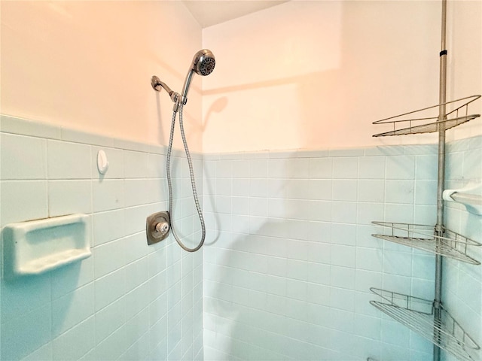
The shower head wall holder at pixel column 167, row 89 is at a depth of 34.0 in.
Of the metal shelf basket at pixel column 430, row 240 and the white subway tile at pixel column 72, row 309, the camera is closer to the white subway tile.
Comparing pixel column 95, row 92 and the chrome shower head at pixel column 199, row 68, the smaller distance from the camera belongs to pixel column 95, row 92.
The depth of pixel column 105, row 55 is 27.7 in.
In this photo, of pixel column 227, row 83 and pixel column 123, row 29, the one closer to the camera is pixel column 123, row 29.
